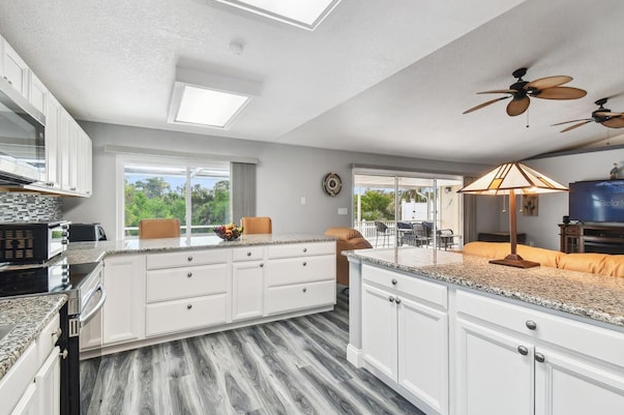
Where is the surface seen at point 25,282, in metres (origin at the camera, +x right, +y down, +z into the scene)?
(-1.38, 0.36, 1.45)

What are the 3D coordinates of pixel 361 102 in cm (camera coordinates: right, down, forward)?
(64, -135, 396)

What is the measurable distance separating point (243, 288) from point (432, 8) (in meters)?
2.64

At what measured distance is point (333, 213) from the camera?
5708mm

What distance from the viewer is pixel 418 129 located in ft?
16.4

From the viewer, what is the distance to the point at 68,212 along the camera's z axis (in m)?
3.73

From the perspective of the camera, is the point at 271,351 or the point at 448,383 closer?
the point at 448,383

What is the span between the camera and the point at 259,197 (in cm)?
497

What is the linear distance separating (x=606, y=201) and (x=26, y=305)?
27.2 ft

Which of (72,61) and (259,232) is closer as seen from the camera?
(72,61)

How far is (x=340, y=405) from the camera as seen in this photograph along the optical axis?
73.5 inches

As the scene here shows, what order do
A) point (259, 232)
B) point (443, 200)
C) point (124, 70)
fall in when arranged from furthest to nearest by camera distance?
point (443, 200) > point (259, 232) > point (124, 70)

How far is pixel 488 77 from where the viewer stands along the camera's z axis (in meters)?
3.49

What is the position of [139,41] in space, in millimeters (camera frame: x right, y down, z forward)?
(-1168, -1118, 2027)

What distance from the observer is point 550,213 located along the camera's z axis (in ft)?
23.4

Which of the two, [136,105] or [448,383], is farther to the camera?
[136,105]

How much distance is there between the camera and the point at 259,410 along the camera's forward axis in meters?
1.82

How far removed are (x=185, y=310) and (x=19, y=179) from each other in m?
1.63

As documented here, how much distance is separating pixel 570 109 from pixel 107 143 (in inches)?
262

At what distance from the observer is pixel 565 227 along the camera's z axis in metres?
6.48

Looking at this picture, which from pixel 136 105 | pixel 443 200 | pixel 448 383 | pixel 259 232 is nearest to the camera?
pixel 448 383

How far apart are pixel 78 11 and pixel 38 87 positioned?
30.5 inches

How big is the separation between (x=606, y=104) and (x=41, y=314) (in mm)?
6531
